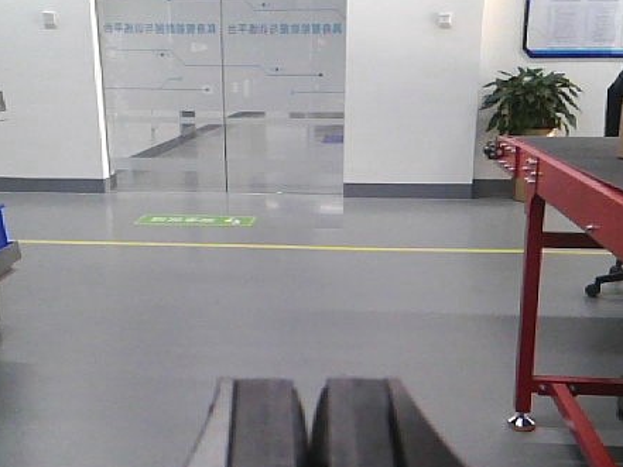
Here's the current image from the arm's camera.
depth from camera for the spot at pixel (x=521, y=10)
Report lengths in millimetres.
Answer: Depth: 4987 millimetres.
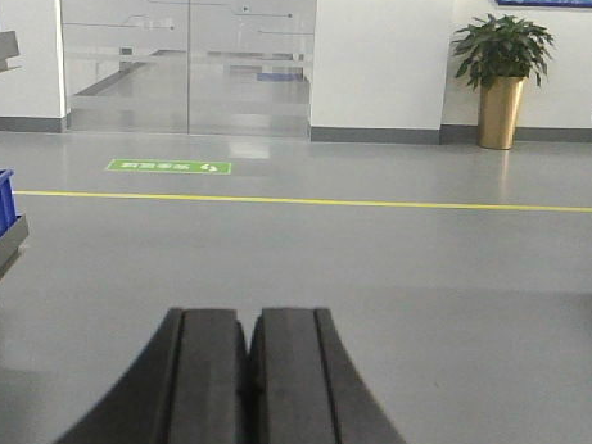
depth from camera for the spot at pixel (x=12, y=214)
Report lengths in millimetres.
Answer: Depth: 1731 millimetres.
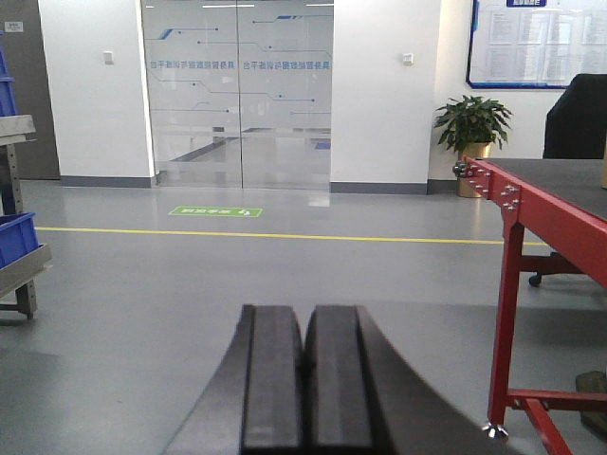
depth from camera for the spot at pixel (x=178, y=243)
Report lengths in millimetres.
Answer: Depth: 3055 millimetres.
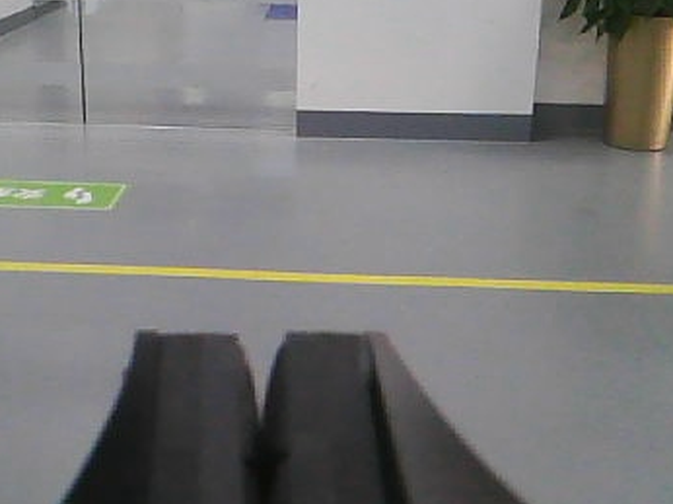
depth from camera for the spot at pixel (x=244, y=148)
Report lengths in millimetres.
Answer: Depth: 3610 millimetres.
